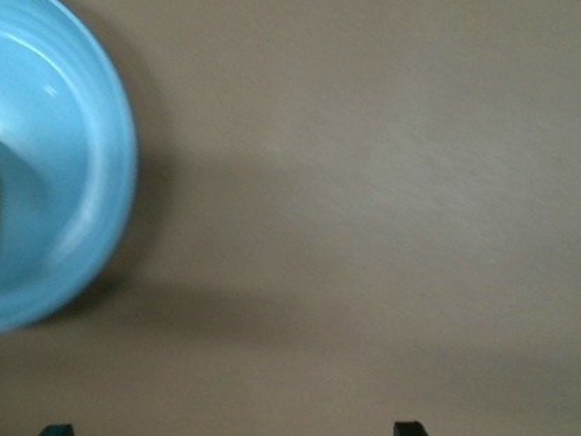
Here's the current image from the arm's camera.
Q: Compute the depth of the point at (57, 326) in camera coordinates. Measure in millimeters.
A: 314mm
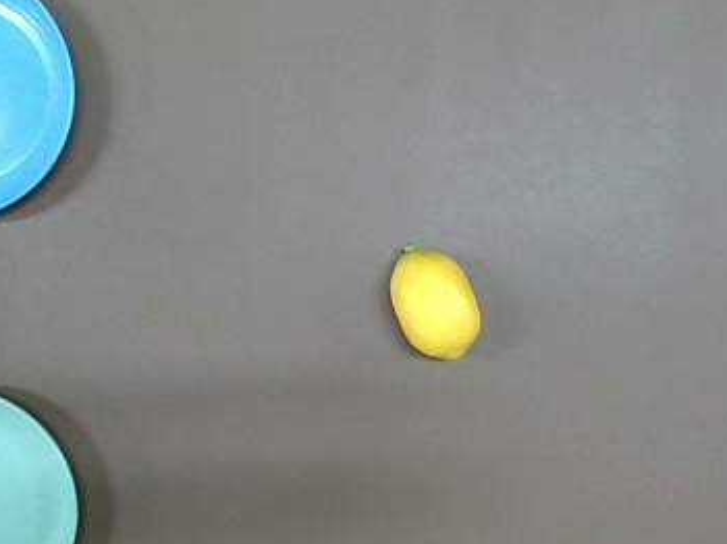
Q: Compute the depth of the point at (599, 356) in camera coordinates. Measure in millimeters.
A: 629mm
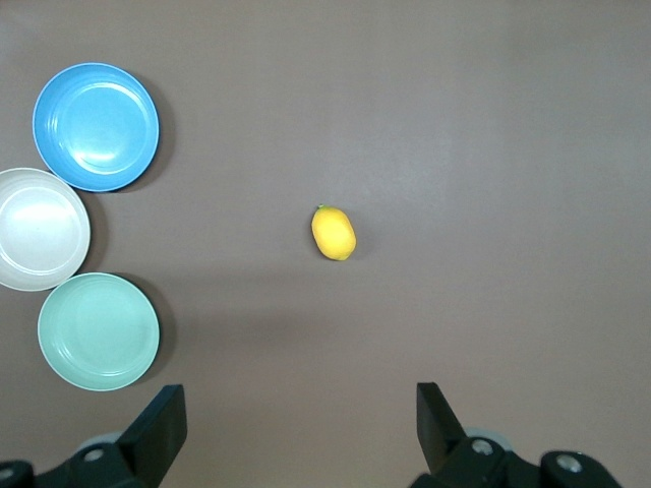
Q: Compute the depth of the point at (116, 65) in camera coordinates. Measure in millimeters.
A: 625mm
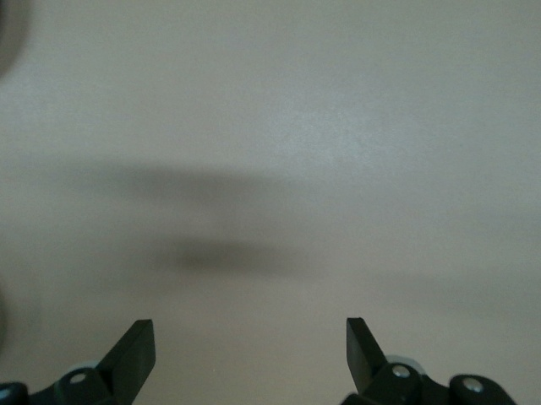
Q: Compute the depth of the point at (226, 137) in camera coordinates. Measure in millimeters.
A: 327mm
